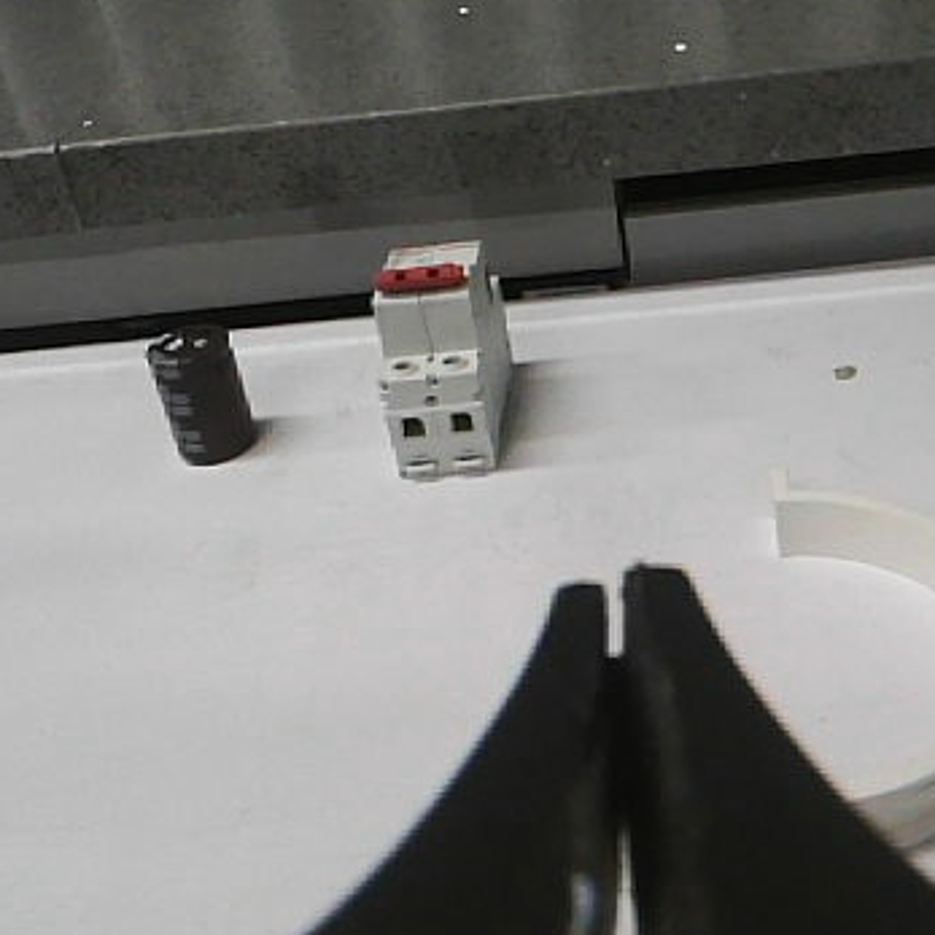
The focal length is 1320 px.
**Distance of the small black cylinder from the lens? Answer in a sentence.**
From where the picture was taken, the small black cylinder is about 490 millimetres away.

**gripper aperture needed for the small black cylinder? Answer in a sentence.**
To grasp the small black cylinder, the gripper must open about 28 millimetres.

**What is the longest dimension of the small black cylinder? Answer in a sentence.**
The true length of the small black cylinder, not its pixel size, is 53 millimetres.

